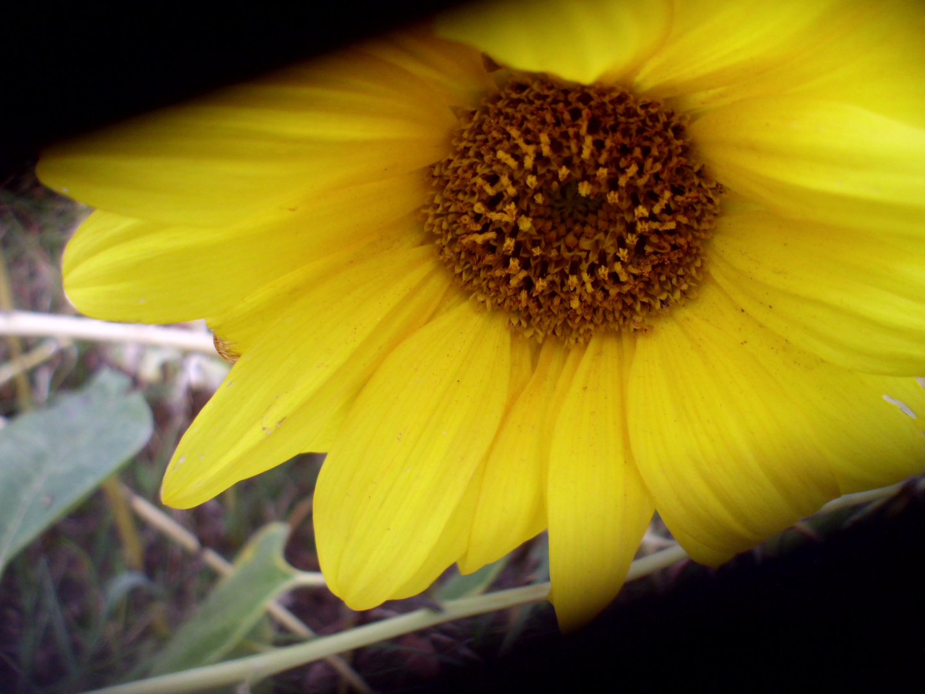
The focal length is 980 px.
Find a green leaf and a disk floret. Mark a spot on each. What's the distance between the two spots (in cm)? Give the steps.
Green leaf: pixel (233, 605), depth: about 17.1 cm
Disk floret: pixel (572, 209), depth: about 12.2 cm
Offset in the image plane: about 8.2 cm
Depth offset = 17.1 - 12.2 = 4.9 cm
Distance = sqrt(offset in the image plane^2 + depth offset^2) = sqrt(8.2^2 + 4.9^2) = 9.6 cm
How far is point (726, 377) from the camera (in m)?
0.116
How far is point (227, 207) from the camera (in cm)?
9.4
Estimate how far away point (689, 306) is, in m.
0.125
